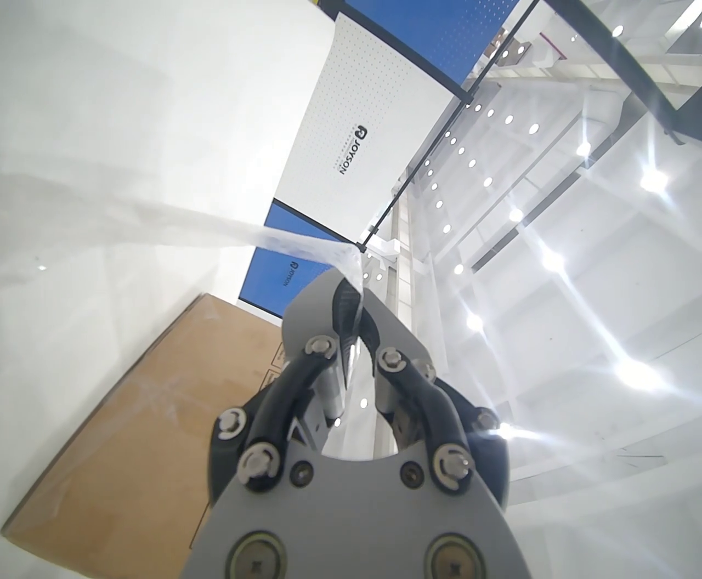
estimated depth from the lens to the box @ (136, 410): 202mm.
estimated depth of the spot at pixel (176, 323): 268mm.
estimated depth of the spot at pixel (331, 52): 1740mm.
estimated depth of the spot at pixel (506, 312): 5760mm.
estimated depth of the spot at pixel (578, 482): 3808mm.
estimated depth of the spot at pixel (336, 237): 2640mm.
